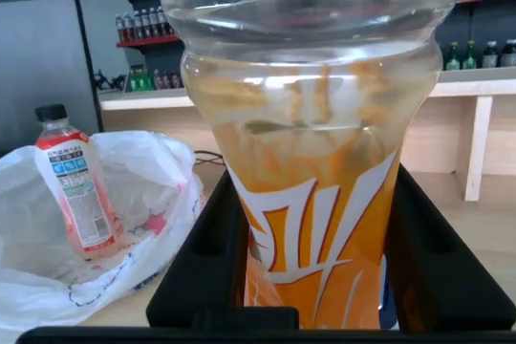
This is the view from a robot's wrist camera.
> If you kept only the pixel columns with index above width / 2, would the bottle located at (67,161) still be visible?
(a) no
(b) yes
(a) no
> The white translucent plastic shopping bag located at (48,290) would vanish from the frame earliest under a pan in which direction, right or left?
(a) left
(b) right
(b) right
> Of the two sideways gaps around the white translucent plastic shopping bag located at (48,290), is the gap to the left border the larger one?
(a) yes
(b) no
(b) no
